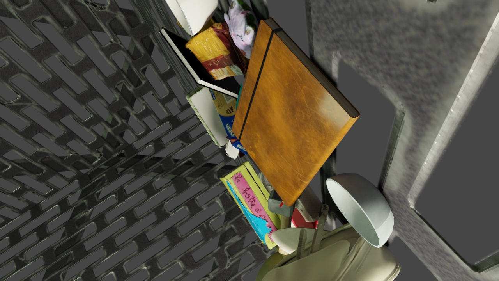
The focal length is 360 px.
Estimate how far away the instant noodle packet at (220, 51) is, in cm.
63.9
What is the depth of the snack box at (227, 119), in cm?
81.5
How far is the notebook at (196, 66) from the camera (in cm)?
75.8
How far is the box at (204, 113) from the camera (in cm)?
112.9
